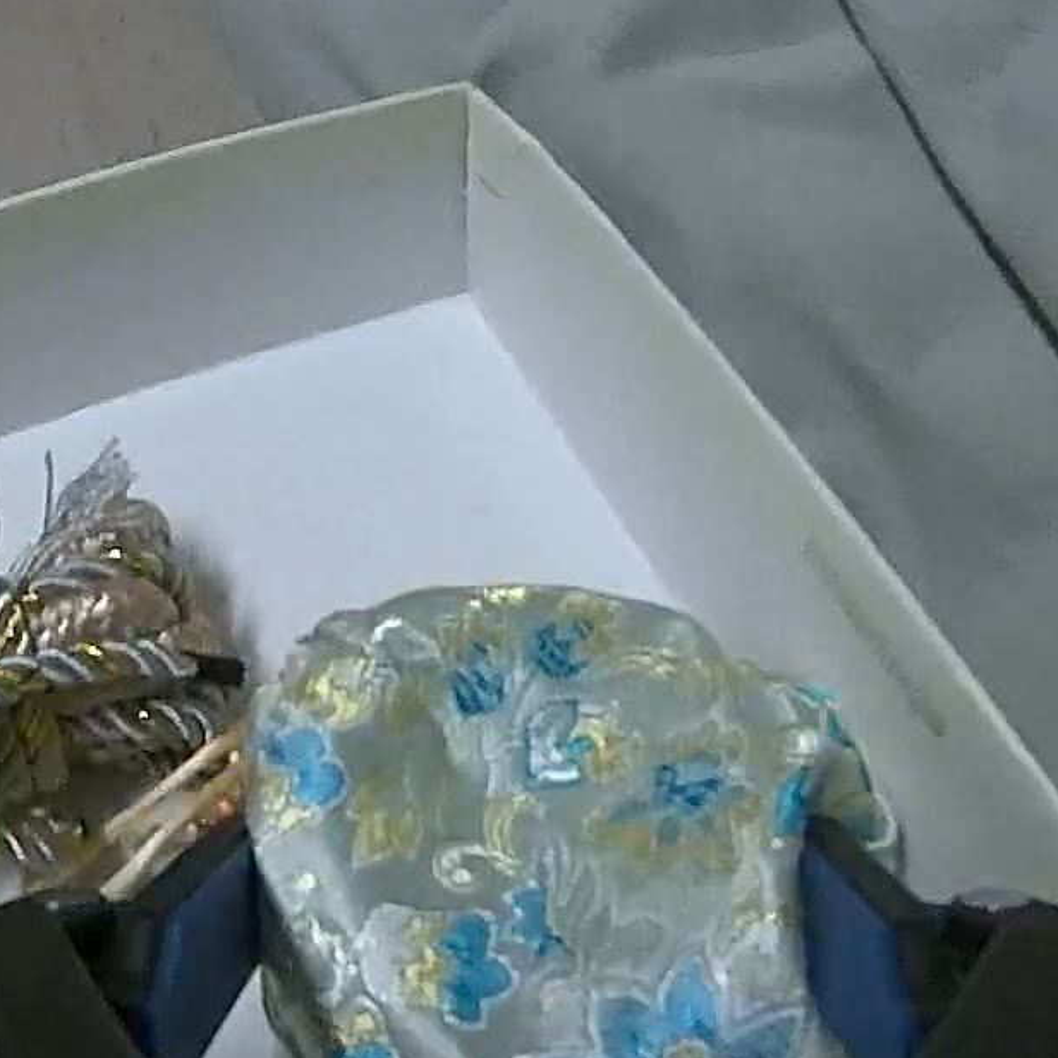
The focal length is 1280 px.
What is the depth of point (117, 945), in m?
0.10
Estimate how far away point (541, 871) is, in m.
0.12
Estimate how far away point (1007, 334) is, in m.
0.17
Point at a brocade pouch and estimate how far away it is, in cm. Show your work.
Location: (548, 883)
Endpoints: (263, 884), (800, 886)
Apparent size = sqrt((800 - 263)^2 + (886 - 884)^2) = 537 px
Physical size: about 5.4 cm
Depth = focal length * physical size / apparent size = 1280 * 5.4 / 537 = 12.9 cm
